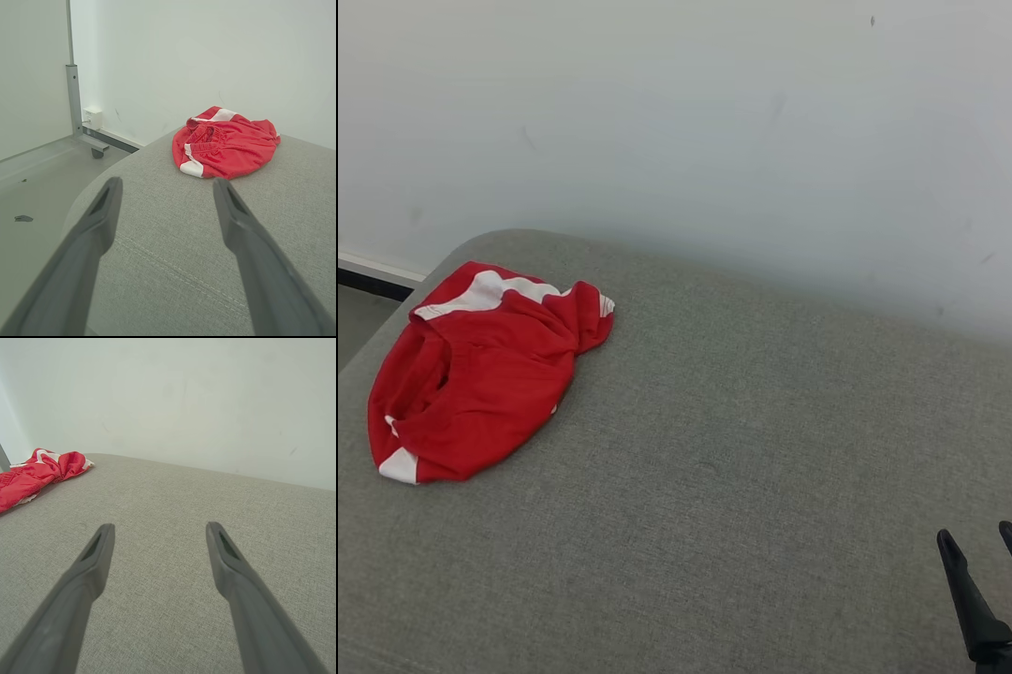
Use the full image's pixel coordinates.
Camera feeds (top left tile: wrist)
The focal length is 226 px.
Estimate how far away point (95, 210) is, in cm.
8.5
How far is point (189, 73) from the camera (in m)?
0.80
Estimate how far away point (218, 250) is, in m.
0.25
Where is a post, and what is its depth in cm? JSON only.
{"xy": [75, 100], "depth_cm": 91.4}
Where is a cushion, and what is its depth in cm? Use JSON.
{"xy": [327, 233], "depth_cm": 26.4}
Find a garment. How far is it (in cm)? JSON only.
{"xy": [224, 147], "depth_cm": 36.8}
